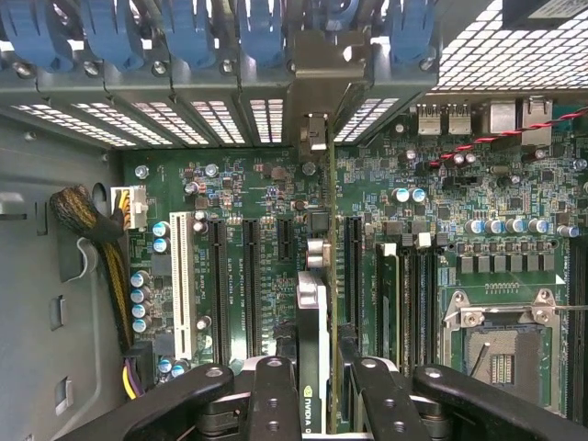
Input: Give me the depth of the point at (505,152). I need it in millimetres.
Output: 223 millimetres
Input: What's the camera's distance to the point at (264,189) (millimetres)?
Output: 220 millimetres
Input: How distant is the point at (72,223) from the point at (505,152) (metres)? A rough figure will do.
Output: 0.24 metres
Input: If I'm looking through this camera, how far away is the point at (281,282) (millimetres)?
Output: 222 millimetres
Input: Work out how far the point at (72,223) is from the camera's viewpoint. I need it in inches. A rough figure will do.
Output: 6 inches
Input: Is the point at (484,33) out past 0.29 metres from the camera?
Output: no
